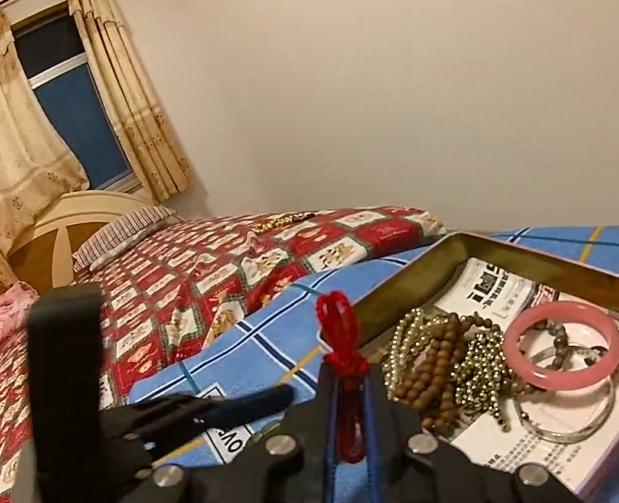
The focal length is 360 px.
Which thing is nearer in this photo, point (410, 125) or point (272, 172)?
point (410, 125)

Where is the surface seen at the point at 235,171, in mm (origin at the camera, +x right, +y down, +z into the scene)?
(-516, -554, 2439)

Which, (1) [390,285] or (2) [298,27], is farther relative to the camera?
(2) [298,27]

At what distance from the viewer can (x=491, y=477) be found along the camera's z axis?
0.061 metres

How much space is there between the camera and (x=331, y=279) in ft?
1.249

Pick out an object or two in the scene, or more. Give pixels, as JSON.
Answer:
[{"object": "red patterned quilt", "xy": [178, 282]}, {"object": "silver bangle", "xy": [568, 421]}, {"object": "red cord", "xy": [347, 347]}, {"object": "pink bangle", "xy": [565, 353]}]

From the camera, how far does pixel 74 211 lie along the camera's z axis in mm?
1800

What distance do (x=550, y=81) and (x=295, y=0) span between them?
46.18 inches

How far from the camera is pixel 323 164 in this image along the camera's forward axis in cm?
190.5

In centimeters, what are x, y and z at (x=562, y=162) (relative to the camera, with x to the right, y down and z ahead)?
(84.4, -32.5, 98.9)

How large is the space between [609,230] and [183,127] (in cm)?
239.4

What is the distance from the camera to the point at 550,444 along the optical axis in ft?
0.450

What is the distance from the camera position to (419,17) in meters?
1.085

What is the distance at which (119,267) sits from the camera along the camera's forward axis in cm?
135.0

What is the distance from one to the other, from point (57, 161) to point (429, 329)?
2285 mm

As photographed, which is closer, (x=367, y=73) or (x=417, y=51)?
(x=417, y=51)

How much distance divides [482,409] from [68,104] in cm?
252.0

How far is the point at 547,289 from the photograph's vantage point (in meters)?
0.220
